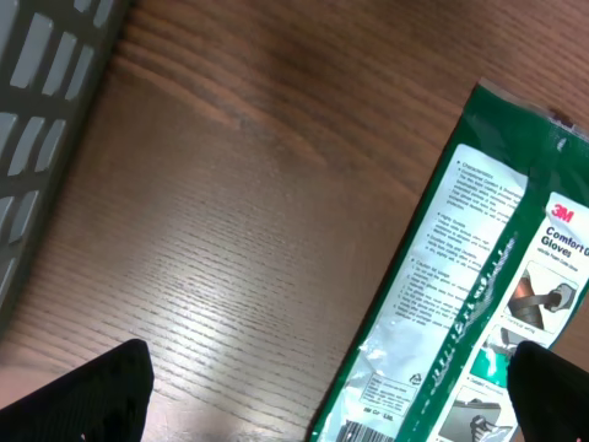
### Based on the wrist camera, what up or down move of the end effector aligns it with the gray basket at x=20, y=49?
7 cm up

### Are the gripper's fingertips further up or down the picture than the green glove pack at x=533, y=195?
down

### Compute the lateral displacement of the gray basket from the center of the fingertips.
10 cm to the left

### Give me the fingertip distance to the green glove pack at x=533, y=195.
about 21 cm

